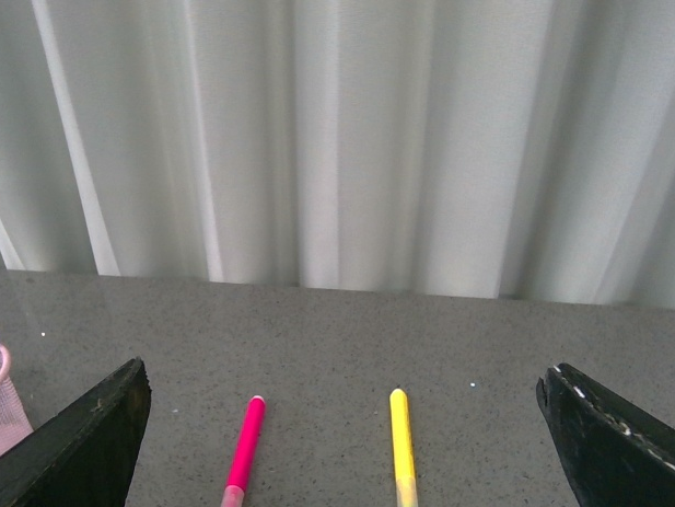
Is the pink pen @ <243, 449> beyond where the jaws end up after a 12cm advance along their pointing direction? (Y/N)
Y

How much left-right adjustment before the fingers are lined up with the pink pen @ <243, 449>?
60mm to the left

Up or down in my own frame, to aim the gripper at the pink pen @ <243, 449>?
down

